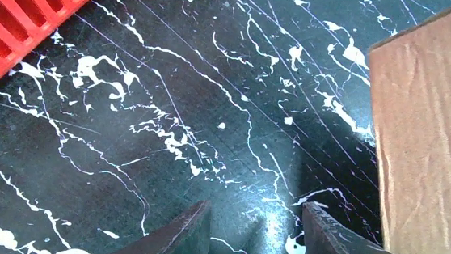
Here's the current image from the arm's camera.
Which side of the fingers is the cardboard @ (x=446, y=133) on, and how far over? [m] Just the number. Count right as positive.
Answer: 0.072
